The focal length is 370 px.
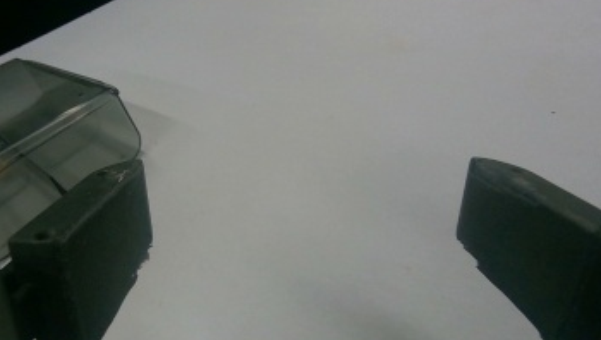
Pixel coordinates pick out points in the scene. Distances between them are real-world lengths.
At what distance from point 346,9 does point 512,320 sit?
1.047 feet

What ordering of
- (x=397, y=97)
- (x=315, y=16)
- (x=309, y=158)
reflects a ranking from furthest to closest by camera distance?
1. (x=315, y=16)
2. (x=397, y=97)
3. (x=309, y=158)

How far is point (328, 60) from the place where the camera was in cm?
29.8

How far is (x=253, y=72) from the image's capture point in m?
0.310

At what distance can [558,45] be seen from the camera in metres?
0.244

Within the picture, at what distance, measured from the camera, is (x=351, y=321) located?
5.49 inches

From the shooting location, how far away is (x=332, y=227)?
0.572 ft

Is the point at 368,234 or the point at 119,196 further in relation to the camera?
the point at 368,234

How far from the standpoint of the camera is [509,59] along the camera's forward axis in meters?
0.246

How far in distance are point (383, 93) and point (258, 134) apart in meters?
0.086

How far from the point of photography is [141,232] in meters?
0.088

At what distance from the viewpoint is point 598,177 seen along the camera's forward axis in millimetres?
165

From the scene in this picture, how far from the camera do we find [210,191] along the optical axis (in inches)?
8.32

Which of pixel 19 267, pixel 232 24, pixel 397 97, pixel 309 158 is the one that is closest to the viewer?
pixel 19 267

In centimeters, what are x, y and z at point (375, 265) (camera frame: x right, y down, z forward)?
(3.1, 4.0, 15.5)

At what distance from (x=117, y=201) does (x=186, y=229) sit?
11.9 centimetres

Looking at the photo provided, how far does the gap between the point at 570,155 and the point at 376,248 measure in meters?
0.100

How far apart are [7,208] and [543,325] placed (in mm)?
242

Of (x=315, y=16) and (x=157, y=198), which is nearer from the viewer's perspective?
(x=157, y=198)

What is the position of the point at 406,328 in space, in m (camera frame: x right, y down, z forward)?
(0.037, 0.057, 0.134)

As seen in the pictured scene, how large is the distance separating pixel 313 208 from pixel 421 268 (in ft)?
0.192

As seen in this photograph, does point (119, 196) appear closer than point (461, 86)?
Yes

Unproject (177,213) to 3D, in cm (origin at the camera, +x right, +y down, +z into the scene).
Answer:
(-6.8, 2.4, 20.3)
